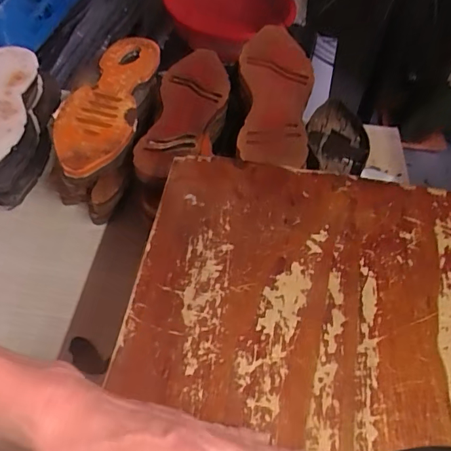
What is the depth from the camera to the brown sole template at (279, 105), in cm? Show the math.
Edge pixels: (277, 25), (273, 164)
Actual size parallel to the image plane ≈ 19.8 cm
Size in pixels = √((277 - 273)² + (164 - 25)²) = 139 px
Focal length ≈ 460 px
Distance from the camera = focal length × actual size / size in pixels = 460 × 19.8 / 139 = 65.5 cm
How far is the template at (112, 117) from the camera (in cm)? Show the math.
Edge pixels: (159, 47), (60, 166)
Actual size parallel to the image plane ≈ 21.7 cm
Size in pixels = √((159 - 60)² + (166 - 47)²) = 155 px
Distance from the camera = focal length × actual size / size in pixels = 460 × 21.7 / 155 = 64.4 cm
